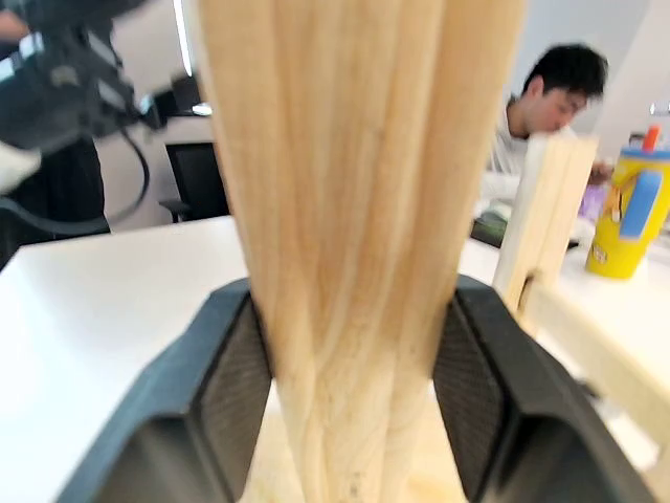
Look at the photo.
Pixel (303, 450) — depth, in cm?
Answer:
9.6
Do you think pixel (405, 350) or pixel (83, 65) is closer to the camera?
Answer:
pixel (405, 350)
Find how much deeper pixel (324, 460) is than pixel (471, 315) in this image. In cm, please.
Answer:
3.3
Find the depth of pixel (89, 14). In cm, please.
Answer:
18.3
